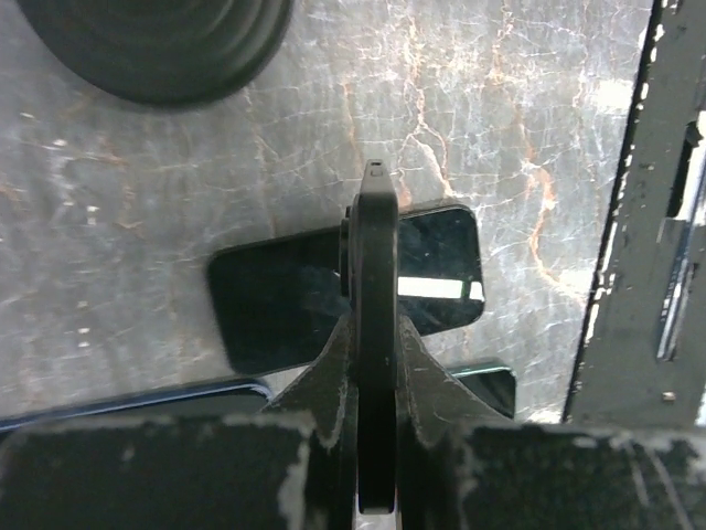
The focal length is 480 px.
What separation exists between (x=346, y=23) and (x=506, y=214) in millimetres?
135

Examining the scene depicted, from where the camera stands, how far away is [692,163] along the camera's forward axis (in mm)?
291

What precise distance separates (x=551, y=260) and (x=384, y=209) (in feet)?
0.768

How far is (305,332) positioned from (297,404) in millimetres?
180

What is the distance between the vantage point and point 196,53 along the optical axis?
0.213 meters

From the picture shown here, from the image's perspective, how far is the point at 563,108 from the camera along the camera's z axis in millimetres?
266

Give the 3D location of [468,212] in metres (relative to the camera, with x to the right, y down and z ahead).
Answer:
(0.064, -0.029, 0.262)

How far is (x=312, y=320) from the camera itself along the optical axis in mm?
260

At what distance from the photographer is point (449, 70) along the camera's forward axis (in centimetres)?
24.9

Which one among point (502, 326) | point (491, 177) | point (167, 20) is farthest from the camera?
point (502, 326)

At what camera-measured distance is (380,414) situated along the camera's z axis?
0.089 meters

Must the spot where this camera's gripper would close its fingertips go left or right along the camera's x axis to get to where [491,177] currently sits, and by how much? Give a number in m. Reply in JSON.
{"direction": "right", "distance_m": 0.070}

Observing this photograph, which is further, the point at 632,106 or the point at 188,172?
the point at 632,106

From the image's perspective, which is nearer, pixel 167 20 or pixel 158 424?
pixel 158 424

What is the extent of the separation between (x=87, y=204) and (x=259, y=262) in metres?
0.083

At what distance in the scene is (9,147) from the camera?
0.221 m

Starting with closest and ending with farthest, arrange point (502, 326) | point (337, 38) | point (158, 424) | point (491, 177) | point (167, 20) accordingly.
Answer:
point (158, 424) < point (167, 20) < point (337, 38) < point (491, 177) < point (502, 326)

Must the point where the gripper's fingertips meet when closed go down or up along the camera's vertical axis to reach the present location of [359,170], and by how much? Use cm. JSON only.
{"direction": "up", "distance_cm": 6.9}

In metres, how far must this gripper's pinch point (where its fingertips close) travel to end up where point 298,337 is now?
0.121

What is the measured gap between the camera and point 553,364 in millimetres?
307

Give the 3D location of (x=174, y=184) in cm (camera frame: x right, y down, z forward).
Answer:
(-8.5, -3.9, 23.7)

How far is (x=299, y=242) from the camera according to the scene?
0.250 meters

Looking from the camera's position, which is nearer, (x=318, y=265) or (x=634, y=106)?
(x=318, y=265)

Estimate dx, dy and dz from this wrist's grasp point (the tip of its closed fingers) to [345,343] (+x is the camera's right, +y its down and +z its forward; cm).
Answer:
(-1.1, 0.0, -3.5)

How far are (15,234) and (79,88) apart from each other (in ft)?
0.239

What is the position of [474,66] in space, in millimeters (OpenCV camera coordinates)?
(66, -106, 251)

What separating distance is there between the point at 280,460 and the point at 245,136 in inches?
8.79
